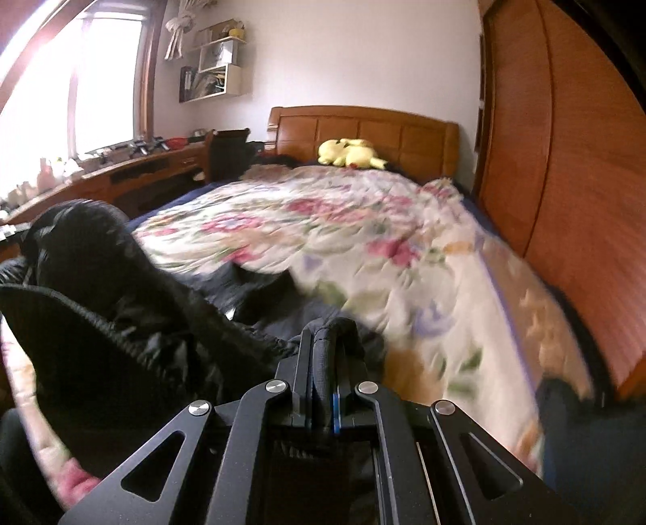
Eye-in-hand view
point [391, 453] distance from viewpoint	0.048 meters
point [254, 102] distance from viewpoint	1.624 meters
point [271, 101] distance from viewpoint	1.603 meters
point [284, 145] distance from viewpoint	1.691 meters
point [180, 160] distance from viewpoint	1.443 meters
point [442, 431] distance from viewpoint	0.054 meters
